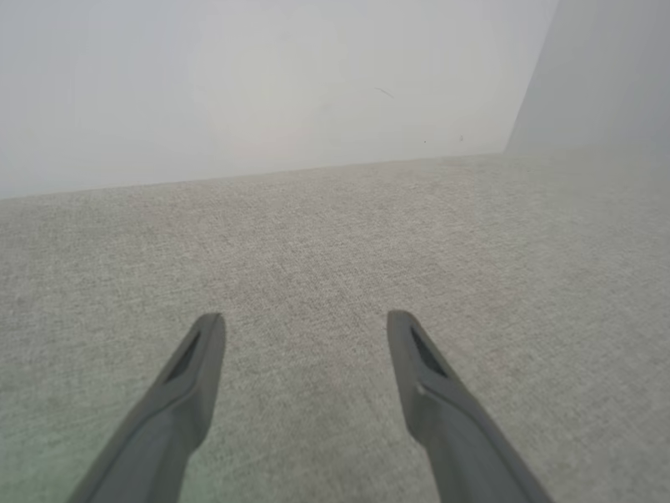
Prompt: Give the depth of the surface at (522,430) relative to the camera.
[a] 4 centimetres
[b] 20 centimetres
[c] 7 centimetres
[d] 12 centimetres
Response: d

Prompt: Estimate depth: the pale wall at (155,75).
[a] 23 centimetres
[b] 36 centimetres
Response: b

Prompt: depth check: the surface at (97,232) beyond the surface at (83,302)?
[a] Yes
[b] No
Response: a

